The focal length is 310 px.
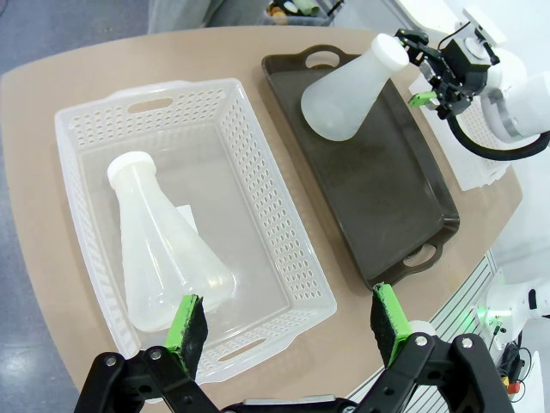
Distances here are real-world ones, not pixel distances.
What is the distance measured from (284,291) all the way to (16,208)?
335 mm

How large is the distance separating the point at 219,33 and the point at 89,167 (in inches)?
11.92

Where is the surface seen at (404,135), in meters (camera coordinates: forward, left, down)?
(0.556, -0.251, -0.144)

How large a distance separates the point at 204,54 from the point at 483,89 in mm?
443

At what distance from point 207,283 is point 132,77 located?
0.30 metres

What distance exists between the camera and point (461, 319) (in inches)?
27.05

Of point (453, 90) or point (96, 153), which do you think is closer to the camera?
point (96, 153)

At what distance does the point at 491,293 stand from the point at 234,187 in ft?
2.74

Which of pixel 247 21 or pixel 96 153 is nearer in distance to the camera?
pixel 96 153

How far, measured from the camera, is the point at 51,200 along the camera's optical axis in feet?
0.94

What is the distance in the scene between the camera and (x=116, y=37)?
1338 mm

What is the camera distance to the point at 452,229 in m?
0.51

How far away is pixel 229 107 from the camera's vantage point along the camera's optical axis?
1.197 feet

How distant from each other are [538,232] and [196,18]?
1.74m

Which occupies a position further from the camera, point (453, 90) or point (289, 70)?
point (289, 70)

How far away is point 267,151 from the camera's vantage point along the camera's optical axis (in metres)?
0.33

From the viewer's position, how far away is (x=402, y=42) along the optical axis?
0.38 metres

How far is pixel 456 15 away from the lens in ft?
3.76

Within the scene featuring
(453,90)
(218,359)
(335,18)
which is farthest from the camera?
(335,18)

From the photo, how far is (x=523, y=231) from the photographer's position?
1233mm

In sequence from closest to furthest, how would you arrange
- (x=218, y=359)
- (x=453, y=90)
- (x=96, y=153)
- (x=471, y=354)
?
(x=471, y=354), (x=218, y=359), (x=96, y=153), (x=453, y=90)

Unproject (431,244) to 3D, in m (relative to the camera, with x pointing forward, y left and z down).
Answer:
(0.488, -0.271, 0.060)

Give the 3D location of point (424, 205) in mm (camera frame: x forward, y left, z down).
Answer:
(524, -275, -9)
